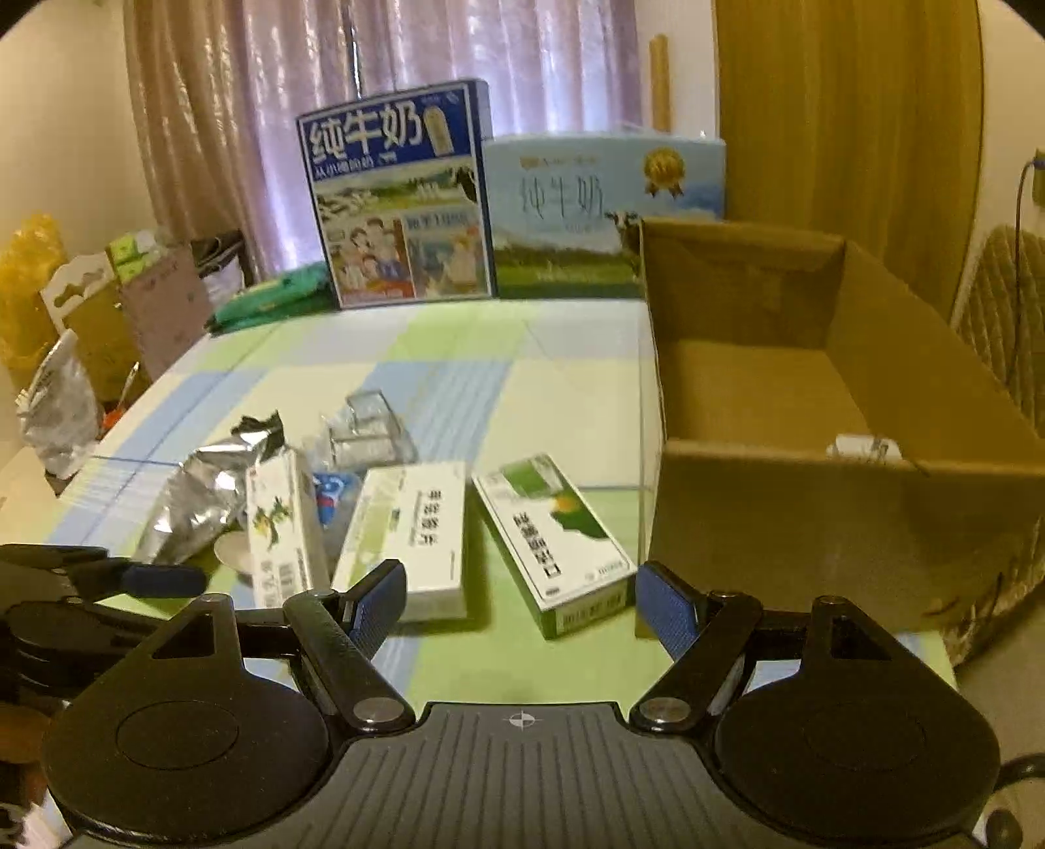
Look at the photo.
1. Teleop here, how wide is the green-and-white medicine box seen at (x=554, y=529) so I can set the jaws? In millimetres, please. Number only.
54
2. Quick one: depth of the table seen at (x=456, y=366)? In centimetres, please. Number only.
46.6
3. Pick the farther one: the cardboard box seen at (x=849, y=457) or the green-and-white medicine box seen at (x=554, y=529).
green-and-white medicine box
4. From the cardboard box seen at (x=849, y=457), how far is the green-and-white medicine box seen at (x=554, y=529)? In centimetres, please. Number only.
15.9
